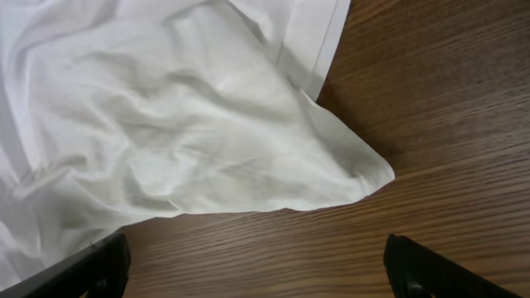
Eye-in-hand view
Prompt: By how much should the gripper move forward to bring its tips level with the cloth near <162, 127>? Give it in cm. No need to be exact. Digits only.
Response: 15

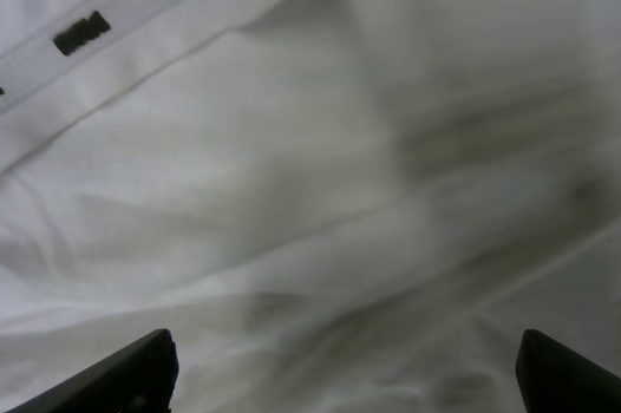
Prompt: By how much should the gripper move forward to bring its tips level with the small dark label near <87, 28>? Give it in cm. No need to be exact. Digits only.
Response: 4

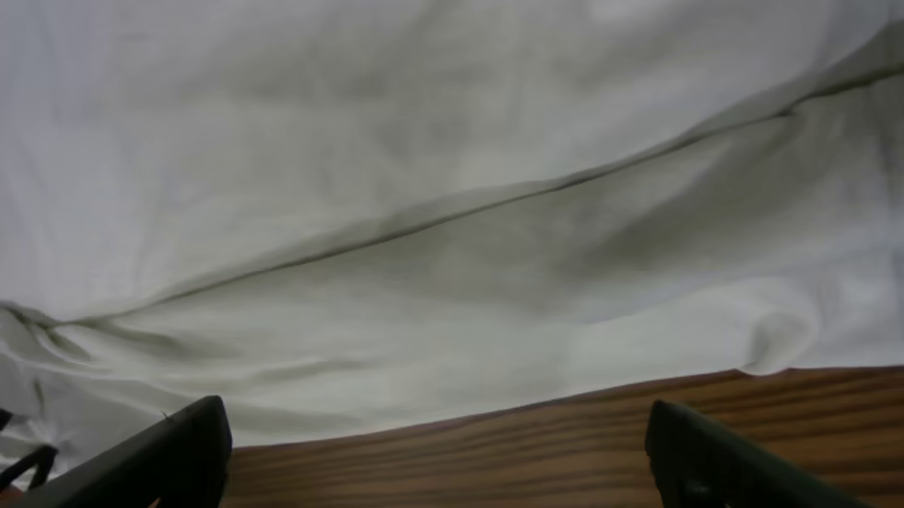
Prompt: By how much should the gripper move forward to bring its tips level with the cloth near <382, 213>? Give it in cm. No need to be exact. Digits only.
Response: 9

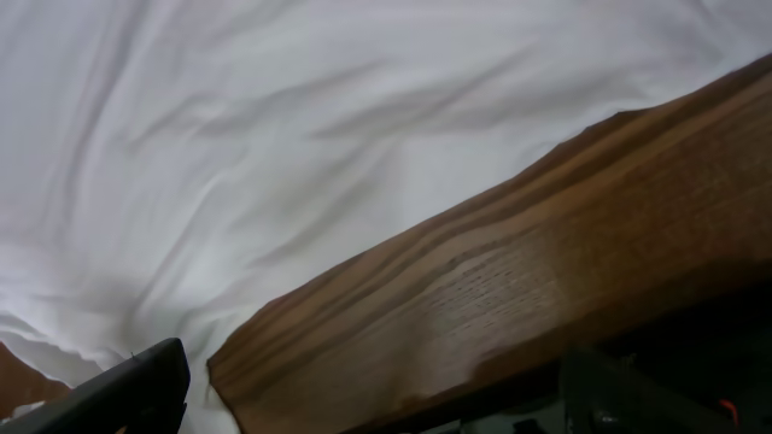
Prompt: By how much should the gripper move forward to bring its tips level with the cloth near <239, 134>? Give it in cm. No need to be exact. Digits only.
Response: 15

